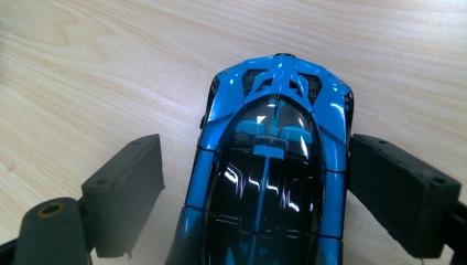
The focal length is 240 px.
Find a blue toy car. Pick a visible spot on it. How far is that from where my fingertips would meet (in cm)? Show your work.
Where the fingertips would meet: at (252, 146), depth: about 11.2 cm
Blue toy car: at (261, 215), depth: about 7.5 cm
Forward = object depth - fingertip depth = 7.5 - 11.2 = -3.7 cm
Right of the fingertips: about 0.0 cm
Down from the fingertips: about 2.0 cm
Distance = sqrt(forward^2 + right^2 + down^2) = sqrt((-3.7)^2 + 0.0^2 + 2.0^2) = 4.2 cm
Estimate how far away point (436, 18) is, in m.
0.144
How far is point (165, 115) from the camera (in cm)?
14.3
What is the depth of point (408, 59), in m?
0.136
